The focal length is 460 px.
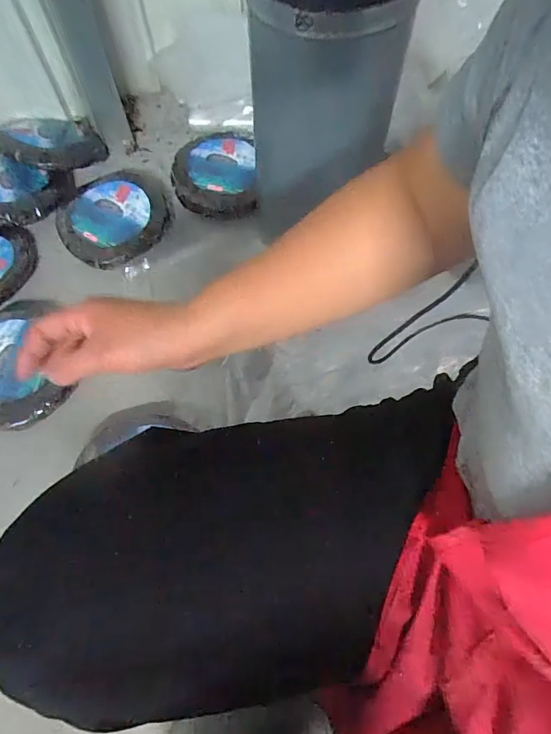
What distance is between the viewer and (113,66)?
1.05m

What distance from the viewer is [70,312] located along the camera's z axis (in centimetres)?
38.6

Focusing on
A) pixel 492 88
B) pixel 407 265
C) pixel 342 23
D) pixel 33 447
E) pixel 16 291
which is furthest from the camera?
pixel 16 291

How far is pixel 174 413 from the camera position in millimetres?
763

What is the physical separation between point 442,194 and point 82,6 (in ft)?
3.21

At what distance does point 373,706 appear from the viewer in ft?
1.06

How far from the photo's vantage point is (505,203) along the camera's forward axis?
0.19 m

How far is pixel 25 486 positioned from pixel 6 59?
2.737 ft

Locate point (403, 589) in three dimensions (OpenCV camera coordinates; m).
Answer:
(0.088, 0.152, 0.315)

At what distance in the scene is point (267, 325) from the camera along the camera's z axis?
1.274 feet

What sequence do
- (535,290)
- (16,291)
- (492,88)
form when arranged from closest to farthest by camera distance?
1. (535,290)
2. (492,88)
3. (16,291)

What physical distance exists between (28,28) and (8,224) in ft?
1.24

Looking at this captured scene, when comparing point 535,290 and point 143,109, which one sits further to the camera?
point 143,109

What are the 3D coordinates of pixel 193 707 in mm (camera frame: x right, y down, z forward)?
(-51, 209, 282)

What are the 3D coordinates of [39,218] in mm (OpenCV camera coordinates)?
(-475, -298, 924)

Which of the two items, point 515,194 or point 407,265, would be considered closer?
point 515,194

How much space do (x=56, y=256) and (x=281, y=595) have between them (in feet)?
2.75

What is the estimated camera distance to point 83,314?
37.9cm

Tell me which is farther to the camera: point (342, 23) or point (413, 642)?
point (342, 23)

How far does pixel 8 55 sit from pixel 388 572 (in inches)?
44.76

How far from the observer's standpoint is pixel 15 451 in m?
0.74

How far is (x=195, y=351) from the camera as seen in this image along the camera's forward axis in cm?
38.6

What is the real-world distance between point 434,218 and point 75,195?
813mm
